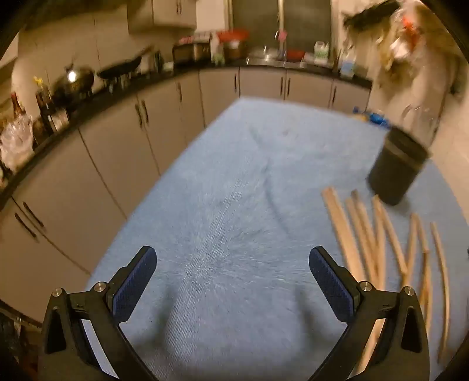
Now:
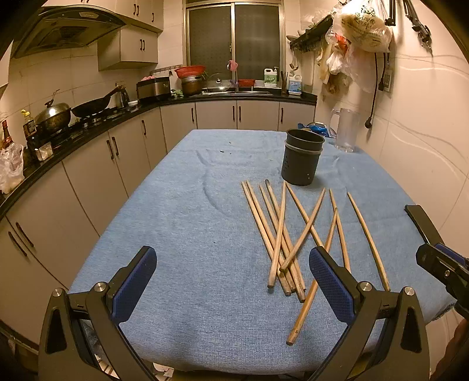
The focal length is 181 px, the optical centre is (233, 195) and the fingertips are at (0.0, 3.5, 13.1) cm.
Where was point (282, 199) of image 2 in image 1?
[380, 229]
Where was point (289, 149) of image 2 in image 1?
[387, 154]
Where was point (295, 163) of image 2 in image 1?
[391, 174]
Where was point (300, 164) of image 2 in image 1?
[397, 177]
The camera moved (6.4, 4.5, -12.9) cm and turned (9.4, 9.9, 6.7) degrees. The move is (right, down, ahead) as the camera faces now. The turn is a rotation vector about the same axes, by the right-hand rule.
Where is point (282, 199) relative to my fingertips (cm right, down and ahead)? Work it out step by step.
In image 1: (380, 229)
Lens distortion: too large to triangulate
Depth by eye ~ 31.0 cm
Right of the camera ~ 8.7 cm
Down from the camera ~ 0.7 cm
Offset = (right, down, depth) - fingertips = (8.7, 0.7, 31.0) - (0.0, 3.5, 13.1) = (8.7, -2.8, 17.9) cm
Would the fingertips close on that exact spot? no
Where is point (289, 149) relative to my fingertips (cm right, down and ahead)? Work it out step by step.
In image 1: (387, 154)
Lens distortion: too large to triangulate
Depth by eye ~ 33.7 cm
Right of the camera ~ 11.0 cm
Down from the camera ~ -9.2 cm
Offset = (right, down, depth) - fingertips = (11.0, -9.2, 33.7) - (0.0, 3.5, 13.1) = (11.0, -12.7, 20.6) cm
Would the fingertips close on that exact spot? no
